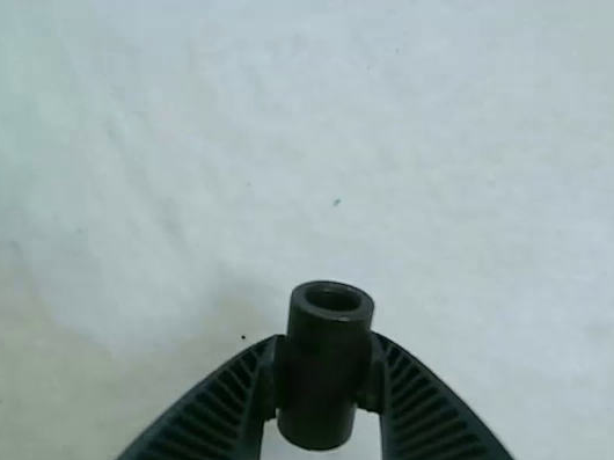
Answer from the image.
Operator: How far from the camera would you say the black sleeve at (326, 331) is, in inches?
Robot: 4.4 in or so.
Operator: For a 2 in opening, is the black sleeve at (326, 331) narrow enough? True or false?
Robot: True.
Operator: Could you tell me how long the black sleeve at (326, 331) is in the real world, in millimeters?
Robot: That's around 41 mm.
